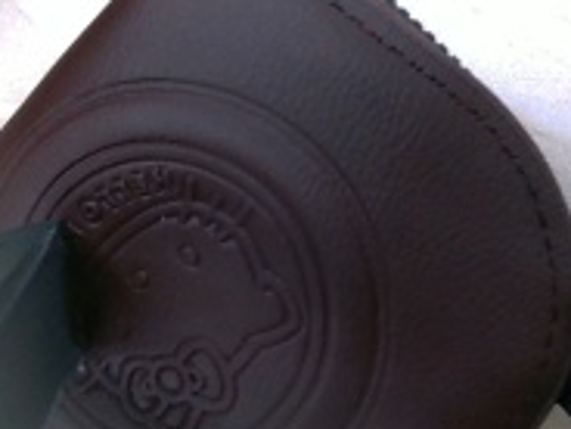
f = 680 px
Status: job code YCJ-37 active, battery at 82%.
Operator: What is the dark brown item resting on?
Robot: A pale, whitish surface
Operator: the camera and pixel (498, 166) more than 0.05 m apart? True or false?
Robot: True
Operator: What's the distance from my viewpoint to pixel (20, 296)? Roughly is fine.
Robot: Its depth is about 0.07 m.
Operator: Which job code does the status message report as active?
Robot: The active job code is YCJ-37.
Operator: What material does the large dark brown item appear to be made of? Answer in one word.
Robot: Leather
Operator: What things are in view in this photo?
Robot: A dark brown stitched pouch with an embossed cartoon design, a dark green gripper finger, and a pale surface are in view.
